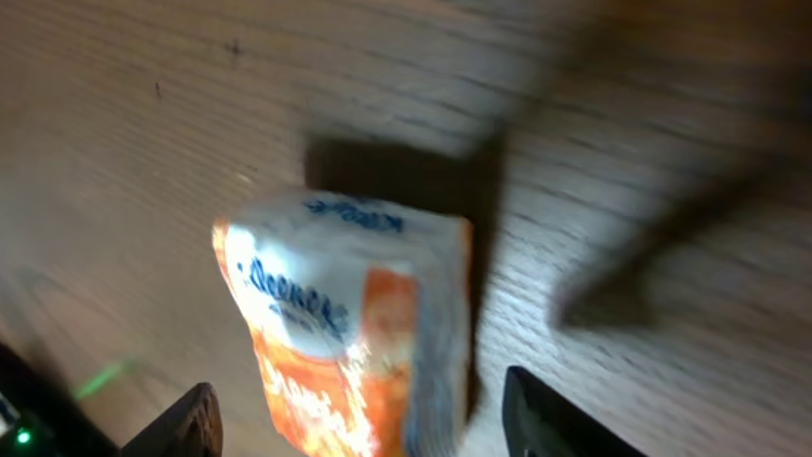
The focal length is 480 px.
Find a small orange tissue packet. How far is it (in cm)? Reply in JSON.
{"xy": [343, 265], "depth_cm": 8.8}
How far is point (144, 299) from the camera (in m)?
0.218
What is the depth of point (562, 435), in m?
0.066
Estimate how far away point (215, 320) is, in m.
0.187
